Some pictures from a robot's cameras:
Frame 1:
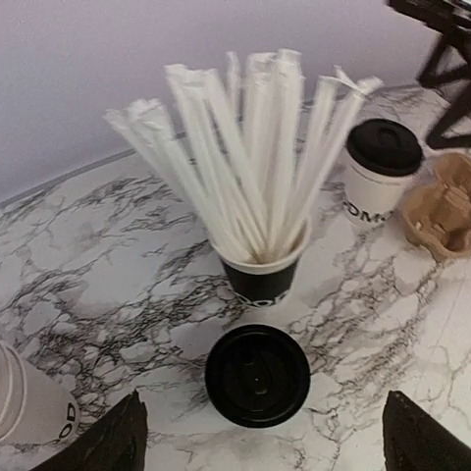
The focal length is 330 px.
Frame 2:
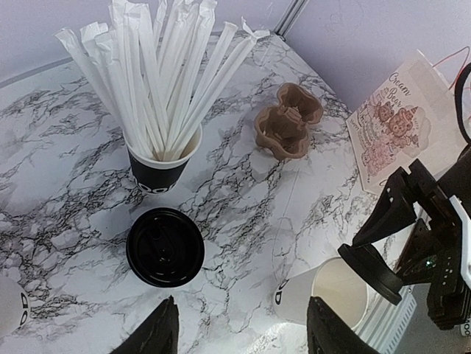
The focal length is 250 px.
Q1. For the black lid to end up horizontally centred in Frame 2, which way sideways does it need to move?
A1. right

